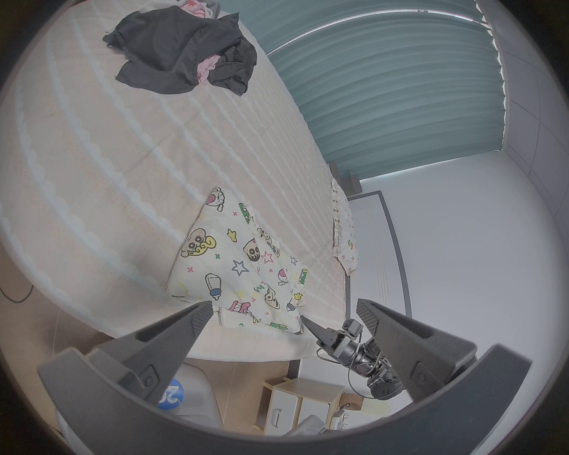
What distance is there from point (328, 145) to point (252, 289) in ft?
5.578

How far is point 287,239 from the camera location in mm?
467

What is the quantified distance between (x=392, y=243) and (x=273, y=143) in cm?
119.7

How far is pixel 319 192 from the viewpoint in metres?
0.902

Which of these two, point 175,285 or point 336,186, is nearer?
point 175,285

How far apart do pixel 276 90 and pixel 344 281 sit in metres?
1.330

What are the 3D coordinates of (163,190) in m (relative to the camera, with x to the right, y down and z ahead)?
(-0.174, -0.054, 0.186)

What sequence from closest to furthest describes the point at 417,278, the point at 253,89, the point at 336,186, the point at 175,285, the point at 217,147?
1. the point at 175,285
2. the point at 217,147
3. the point at 253,89
4. the point at 417,278
5. the point at 336,186

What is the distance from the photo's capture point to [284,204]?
49.5 cm

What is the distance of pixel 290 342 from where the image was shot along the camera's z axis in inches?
14.75

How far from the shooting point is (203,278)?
185 millimetres

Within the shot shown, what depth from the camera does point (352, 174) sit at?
5.780 feet

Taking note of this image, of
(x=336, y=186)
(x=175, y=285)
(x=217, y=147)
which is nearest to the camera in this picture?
(x=175, y=285)

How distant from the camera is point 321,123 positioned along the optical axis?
1.327 m

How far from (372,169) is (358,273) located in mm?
1279

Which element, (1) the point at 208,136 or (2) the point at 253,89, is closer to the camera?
(1) the point at 208,136

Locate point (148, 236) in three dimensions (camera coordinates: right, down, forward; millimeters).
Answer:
(-174, 11, 160)

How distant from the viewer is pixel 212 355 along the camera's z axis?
19.8cm

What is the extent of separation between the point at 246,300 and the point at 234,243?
94mm

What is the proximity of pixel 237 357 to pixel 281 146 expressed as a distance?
0.673 metres

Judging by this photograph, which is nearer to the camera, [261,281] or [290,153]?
[261,281]

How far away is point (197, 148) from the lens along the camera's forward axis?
247 mm

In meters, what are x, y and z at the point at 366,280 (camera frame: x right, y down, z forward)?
(0.637, 0.402, 1.050)
